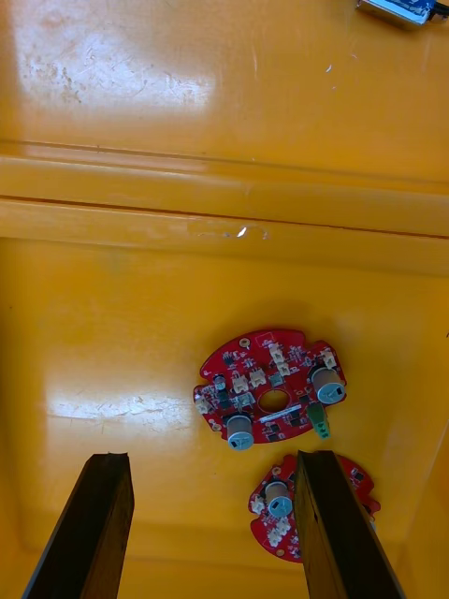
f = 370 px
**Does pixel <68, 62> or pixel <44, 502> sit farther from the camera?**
Pixel <44, 502>

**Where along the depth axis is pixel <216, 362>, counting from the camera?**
216 mm

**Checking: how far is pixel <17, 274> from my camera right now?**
217 mm

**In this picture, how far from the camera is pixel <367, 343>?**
224 mm

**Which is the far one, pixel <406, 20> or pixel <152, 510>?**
Pixel <152, 510>

